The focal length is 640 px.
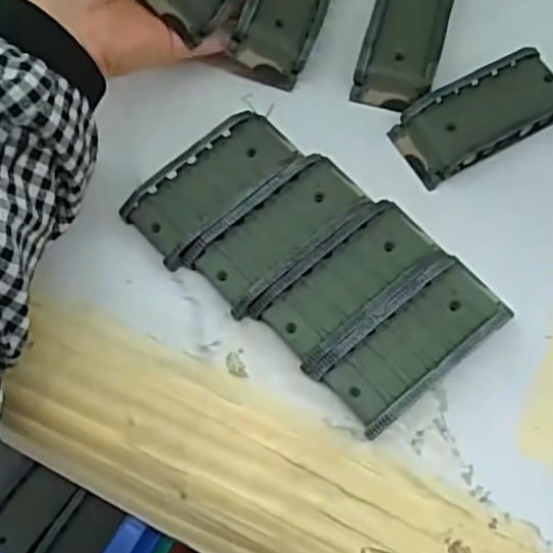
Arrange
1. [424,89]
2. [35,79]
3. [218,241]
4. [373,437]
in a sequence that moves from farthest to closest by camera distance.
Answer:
[424,89] → [218,241] → [373,437] → [35,79]

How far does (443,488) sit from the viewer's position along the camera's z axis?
0.956 feet

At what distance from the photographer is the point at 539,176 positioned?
35.8 cm

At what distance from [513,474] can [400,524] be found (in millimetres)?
59

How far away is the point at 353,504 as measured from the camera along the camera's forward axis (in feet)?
0.94

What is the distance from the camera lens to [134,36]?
33.0 centimetres

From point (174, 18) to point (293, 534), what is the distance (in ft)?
0.88

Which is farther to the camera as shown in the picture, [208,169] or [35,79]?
[208,169]

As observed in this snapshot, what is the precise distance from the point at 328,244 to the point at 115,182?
12.2cm

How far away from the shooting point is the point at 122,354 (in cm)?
31.5

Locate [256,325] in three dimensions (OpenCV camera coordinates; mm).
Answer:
(-10, 25, 325)

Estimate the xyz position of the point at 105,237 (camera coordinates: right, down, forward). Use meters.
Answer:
(-0.090, -0.020, 0.340)

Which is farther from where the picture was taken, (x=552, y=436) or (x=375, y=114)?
(x=375, y=114)

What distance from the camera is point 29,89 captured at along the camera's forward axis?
0.866 feet

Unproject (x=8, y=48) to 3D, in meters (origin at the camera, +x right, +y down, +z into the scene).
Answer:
(-0.112, -0.095, 0.276)

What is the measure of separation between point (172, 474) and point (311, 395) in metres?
0.08

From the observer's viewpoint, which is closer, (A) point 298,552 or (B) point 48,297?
(A) point 298,552

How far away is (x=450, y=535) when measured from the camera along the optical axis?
0.28 meters

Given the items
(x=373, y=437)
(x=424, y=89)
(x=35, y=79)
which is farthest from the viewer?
(x=424, y=89)

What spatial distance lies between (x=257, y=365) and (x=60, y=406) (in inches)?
3.79

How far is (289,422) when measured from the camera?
0.30 meters

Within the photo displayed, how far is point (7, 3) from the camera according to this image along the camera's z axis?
0.29 meters

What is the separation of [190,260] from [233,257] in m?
0.02
